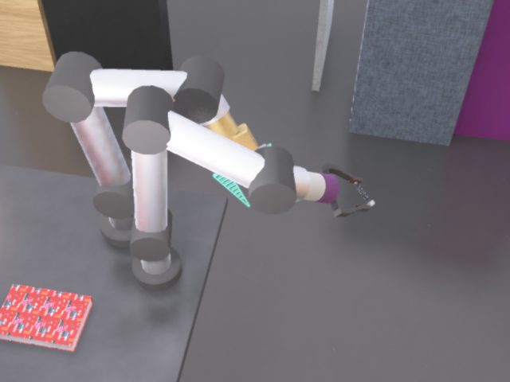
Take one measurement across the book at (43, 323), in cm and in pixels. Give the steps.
Real span ≈ 13.7 cm
Edges: (40, 346), (49, 290)
Span in the image = √((49 - 40)² + (346 - 290)²) = 57 px
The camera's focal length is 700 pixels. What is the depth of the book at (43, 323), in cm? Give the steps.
Distance = focal length × real span / span in the image = 700 × 13.7 / 57 = 168.2 cm
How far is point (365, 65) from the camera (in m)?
2.956
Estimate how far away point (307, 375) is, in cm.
244.7
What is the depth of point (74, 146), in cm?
318.0
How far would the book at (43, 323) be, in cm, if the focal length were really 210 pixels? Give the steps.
Distance = focal length × real span / span in the image = 210 × 13.7 / 57 = 50.5 cm
